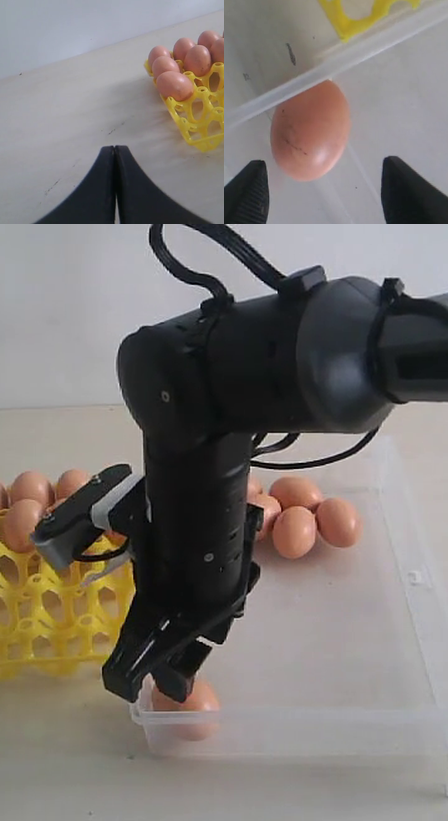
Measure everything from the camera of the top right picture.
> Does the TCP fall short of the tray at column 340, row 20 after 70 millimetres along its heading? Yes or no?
No.
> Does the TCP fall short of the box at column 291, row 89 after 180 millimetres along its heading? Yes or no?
No.
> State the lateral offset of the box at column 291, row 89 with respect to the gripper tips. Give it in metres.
0.019 metres left.
